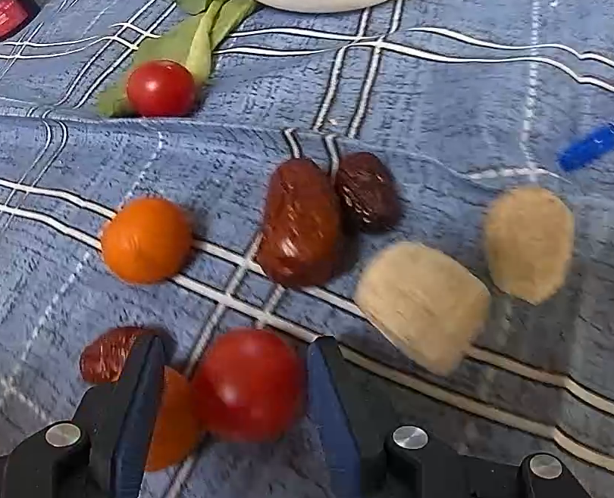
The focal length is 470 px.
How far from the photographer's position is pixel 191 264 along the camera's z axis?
164mm

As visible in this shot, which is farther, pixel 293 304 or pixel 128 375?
pixel 293 304

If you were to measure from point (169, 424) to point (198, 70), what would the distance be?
6.76 inches

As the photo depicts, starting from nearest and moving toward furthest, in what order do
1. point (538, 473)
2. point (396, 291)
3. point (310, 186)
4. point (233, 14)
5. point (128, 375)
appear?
point (538, 473)
point (128, 375)
point (396, 291)
point (310, 186)
point (233, 14)

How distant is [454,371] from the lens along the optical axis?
4.96 inches

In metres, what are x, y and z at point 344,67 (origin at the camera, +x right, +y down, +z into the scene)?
(0.019, -0.081, 0.198)

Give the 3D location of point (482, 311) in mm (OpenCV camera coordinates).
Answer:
(46, 16, 115)

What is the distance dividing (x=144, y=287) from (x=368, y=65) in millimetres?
134

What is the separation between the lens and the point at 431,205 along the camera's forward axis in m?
0.152

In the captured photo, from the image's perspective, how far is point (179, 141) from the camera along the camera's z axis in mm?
196

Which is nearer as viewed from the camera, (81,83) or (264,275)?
(264,275)

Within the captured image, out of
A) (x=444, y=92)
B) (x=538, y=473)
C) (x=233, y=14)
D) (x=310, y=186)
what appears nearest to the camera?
(x=538, y=473)

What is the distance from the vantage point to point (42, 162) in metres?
0.224

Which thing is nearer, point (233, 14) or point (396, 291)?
point (396, 291)

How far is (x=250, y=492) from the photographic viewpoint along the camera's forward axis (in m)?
0.121

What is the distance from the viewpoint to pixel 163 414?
0.376ft

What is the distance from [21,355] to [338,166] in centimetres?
14.5

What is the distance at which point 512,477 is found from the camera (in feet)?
0.248

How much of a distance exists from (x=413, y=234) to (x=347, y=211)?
23 millimetres

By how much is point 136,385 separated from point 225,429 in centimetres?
3.5

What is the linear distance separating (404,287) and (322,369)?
0.100 feet

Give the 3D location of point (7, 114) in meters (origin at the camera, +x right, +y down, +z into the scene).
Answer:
(-0.177, -0.081, 0.228)

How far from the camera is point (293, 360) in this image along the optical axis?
125 millimetres
